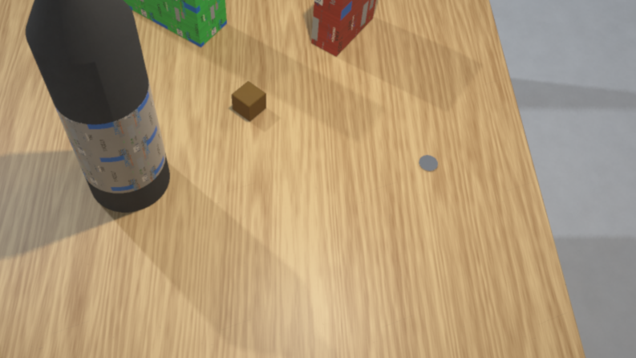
Operator: Depth estimate for the coin at (428, 163), please. (Unit: m) Roughly is fine.
Robot: 0.77
Operator: How far back from the lens is the cube at (249, 101)? (Unit: m) Roughly is fine.
Robot: 0.77
Operator: Of the spot at pixel (145, 44) and the spot at pixel (148, 95), which is a longer way from the camera?
Robot: spot at pixel (145, 44)
Operator: Figure out whether the spot at pixel (174, 333) or the spot at pixel (500, 208) is nearer the camera.
Robot: spot at pixel (174, 333)
Operator: Can you tell how far the spot at pixel (136, 45) is from the camera? (Unit: m) Roughly is fine.
Robot: 0.56
Operator: Let me know the depth of the spot at pixel (147, 162). (Unit: m) Roughly is fine.
Robot: 0.67
Operator: How far away does the spot at pixel (180, 24) sit from the point where this was shot? (Unit: m) Roughly is fine.
Robot: 0.84
